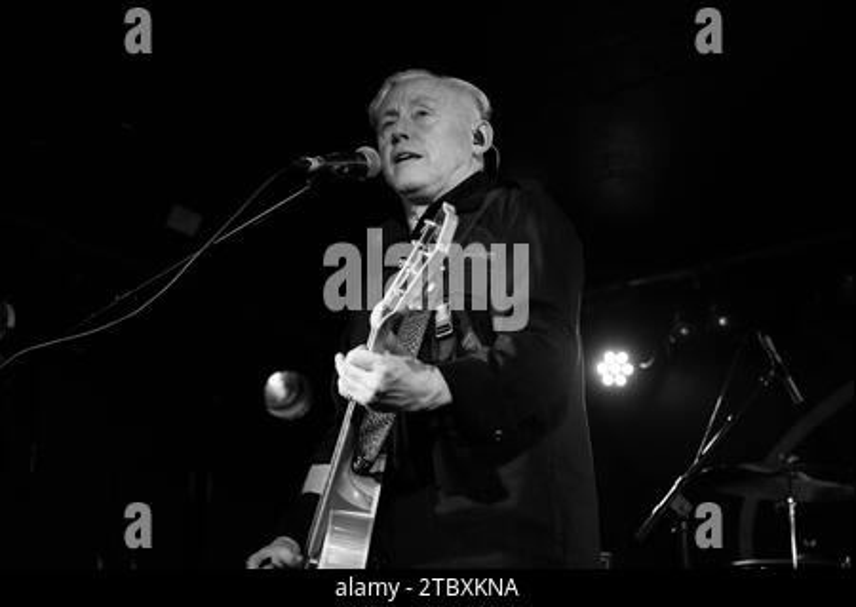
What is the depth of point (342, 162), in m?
2.523
